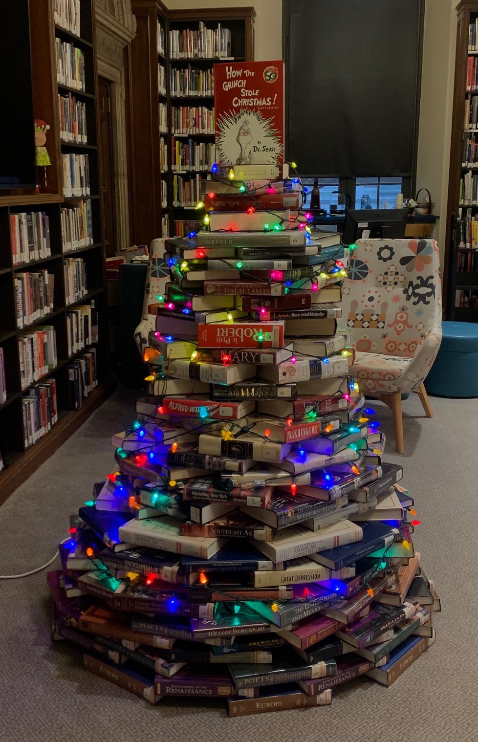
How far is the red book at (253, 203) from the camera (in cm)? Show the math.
Endpoints: (204, 203), (302, 201)
Real span: about 28.6 cm
Apparent span = sqrt((302 - 204)^2 + (203 - 201)^2) = 98 px
Focal length: about 720 px
Distance from the camera = focal length * real span / apparent span = 720 * 28.6 / 98 = 210.1 cm
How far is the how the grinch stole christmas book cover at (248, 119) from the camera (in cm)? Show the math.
Endpoints: (248, 61), (248, 165)
Real span: about 29.6 cm
Apparent span = 165 - 61 = 104 px
Distance from the camera = focal length * real span / apparent span = 720 * 29.6 / 104 = 204.9 cm
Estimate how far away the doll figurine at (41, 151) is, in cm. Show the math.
Endpoints: (41, 119), (45, 192)
Real span: about 36.3 cm
Apparent span = sqrt((45 - 41)^2 + (192 - 119)^2) = 73 px
Distance from the camera = focal length * real span / apparent span = 720 * 36.3 / 73 = 358.0 cm
